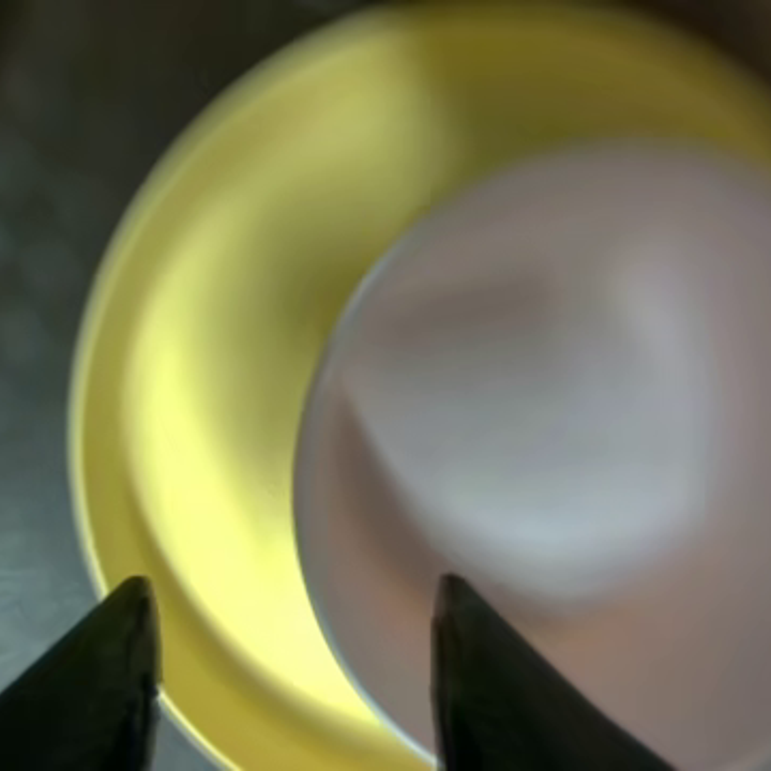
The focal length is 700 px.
> sideways move needed to align with the yellow plate near 418,95? Round it.
3 cm right.
> How far is the yellow plate near 418,95 beyond where the jaws currently end, along the gripper axis? Round it.
10 cm.
